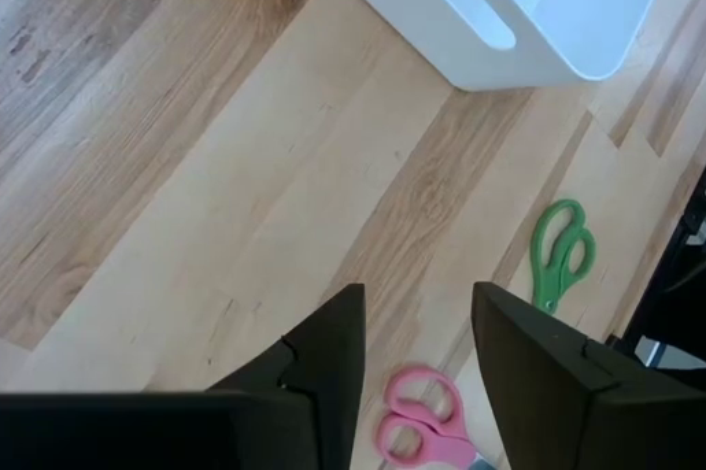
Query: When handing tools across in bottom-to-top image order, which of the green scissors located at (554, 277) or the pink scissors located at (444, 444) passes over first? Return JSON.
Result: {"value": "the pink scissors"}
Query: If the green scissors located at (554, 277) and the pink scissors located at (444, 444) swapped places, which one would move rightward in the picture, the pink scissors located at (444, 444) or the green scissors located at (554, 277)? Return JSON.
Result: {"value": "the pink scissors"}
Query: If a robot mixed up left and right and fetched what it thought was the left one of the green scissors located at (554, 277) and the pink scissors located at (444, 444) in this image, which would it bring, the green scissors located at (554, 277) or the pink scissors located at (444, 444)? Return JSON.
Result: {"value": "the green scissors"}
